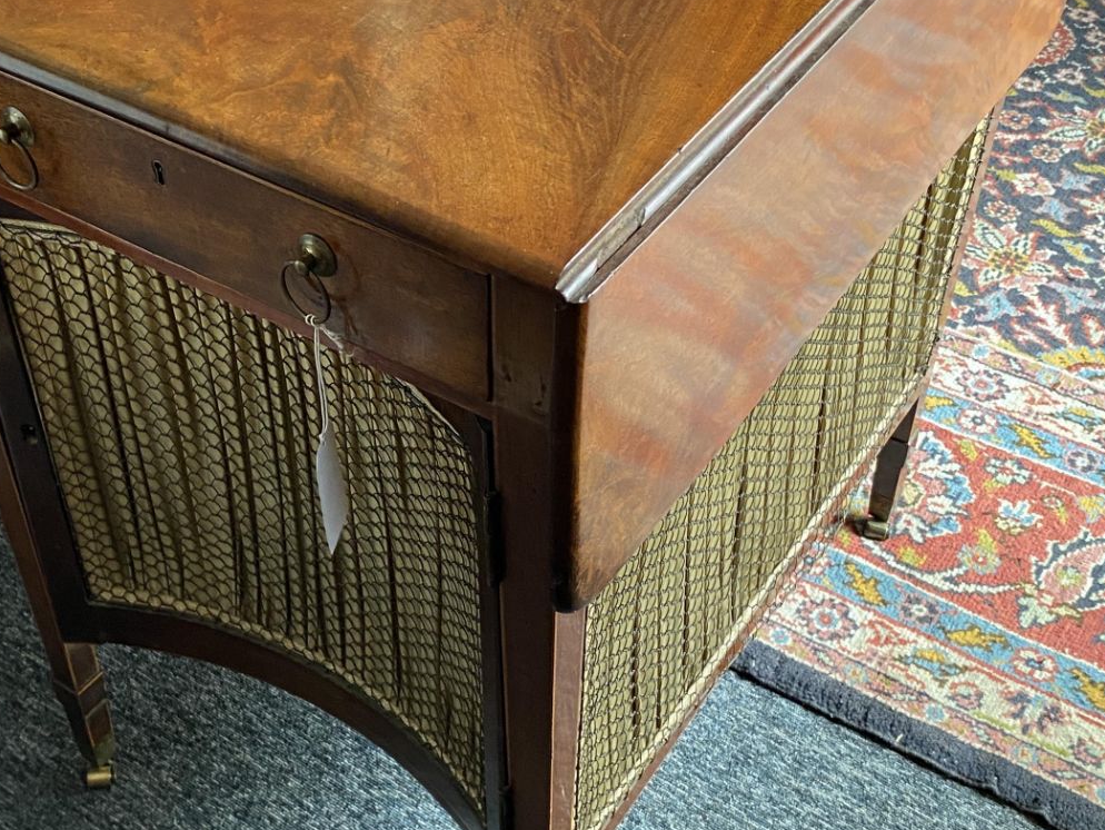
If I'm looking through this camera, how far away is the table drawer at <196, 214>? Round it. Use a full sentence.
The distance between the lens and the table drawer at <196, 214> is 1.3 metres.
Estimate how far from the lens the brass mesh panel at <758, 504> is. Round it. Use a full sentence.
The distance between the camera and the brass mesh panel at <758, 504> comes out to 1.6 metres.
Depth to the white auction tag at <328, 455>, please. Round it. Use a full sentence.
The white auction tag at <328, 455> lies at roughly 1.4 metres from the camera.
